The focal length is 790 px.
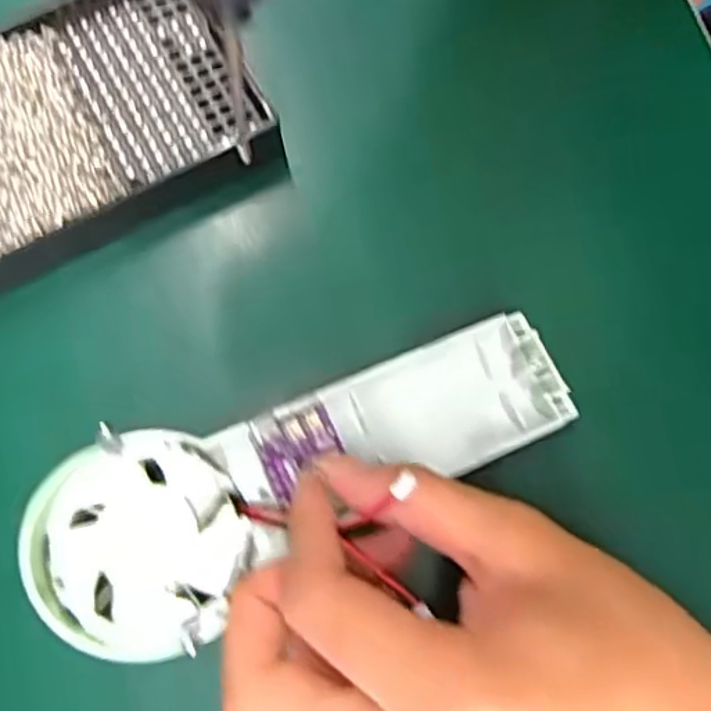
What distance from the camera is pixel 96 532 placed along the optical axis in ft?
0.74

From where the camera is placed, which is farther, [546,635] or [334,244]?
[334,244]

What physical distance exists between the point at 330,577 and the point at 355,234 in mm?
202

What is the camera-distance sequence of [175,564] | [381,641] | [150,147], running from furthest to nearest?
[150,147]
[175,564]
[381,641]

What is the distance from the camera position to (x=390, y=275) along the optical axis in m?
0.37

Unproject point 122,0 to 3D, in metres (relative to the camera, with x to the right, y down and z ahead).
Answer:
(-0.091, -0.138, 0.304)

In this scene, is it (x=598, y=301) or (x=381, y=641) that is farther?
(x=598, y=301)

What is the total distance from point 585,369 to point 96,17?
0.808ft

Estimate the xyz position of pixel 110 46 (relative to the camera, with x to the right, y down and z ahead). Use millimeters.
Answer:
(-95, -119, 302)

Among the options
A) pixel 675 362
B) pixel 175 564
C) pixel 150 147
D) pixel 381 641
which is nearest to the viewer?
pixel 381 641

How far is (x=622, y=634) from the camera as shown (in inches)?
7.95

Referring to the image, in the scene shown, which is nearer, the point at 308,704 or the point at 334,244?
the point at 308,704

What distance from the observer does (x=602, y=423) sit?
0.34 meters

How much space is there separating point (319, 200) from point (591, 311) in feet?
0.43

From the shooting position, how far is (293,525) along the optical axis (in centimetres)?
22.2

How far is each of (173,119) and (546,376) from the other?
16.6 centimetres

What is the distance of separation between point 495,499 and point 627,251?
16.9 cm

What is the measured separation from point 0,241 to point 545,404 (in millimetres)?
196

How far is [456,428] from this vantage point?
278mm

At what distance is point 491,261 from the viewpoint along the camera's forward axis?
365 mm

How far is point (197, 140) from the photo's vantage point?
0.29 metres

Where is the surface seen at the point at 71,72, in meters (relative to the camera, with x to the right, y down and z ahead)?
(-0.108, -0.107, 0.296)

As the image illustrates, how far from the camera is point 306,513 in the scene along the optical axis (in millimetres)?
224
